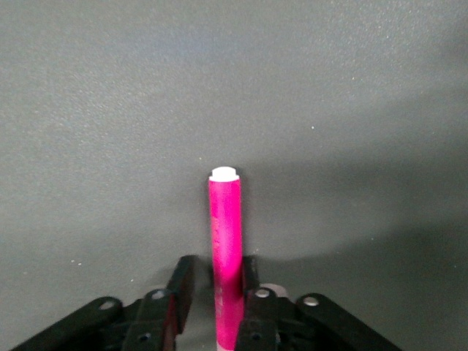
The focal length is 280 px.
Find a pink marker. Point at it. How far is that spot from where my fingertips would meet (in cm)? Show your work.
Where the fingertips would meet: pixel (218, 285), depth ≈ 16.4 cm
Pink marker: pixel (224, 182), depth ≈ 13.4 cm
Forward = object depth - fingertip depth = 13.4 - 16.4 = -3.0 cm
Right of the fingertips ≈ 0.5 cm
Down from the fingertips ≈ -6.0 cm
Total distance = sqrt(forward^2 + right^2 + down^2) = sqrt((-3.0)^2 + 0.5^2 + (-6.0)^2) = 6.7 cm
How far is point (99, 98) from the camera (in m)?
0.15
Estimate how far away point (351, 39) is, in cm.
14.5
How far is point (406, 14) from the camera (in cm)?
14.4
